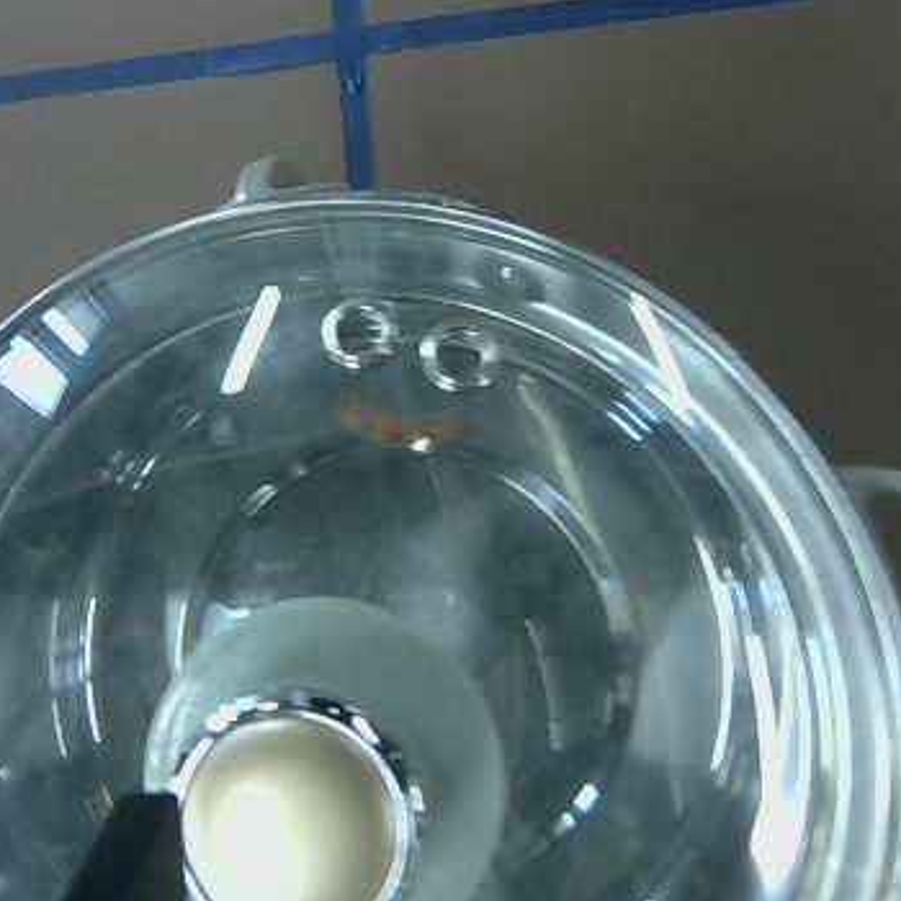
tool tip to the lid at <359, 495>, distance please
17.4cm.
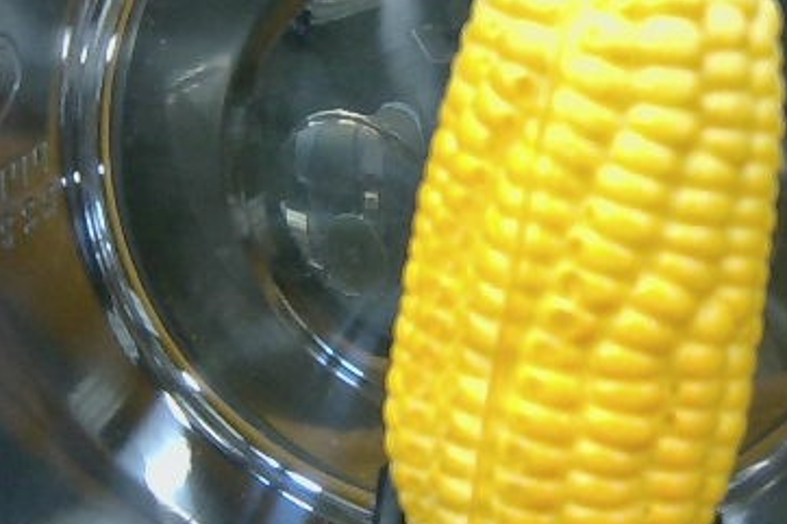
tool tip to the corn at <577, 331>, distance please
6.2cm.
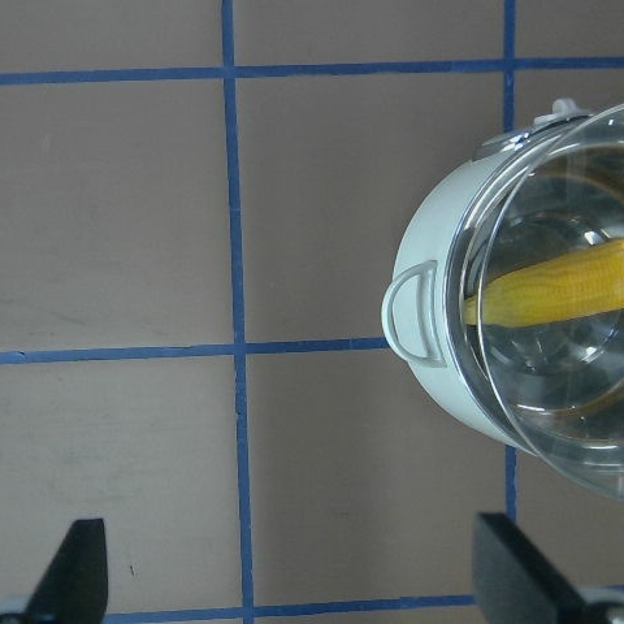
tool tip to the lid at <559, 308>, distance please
35.9cm.
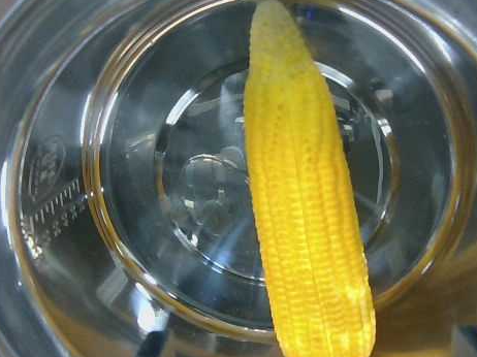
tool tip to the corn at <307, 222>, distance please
5.5cm.
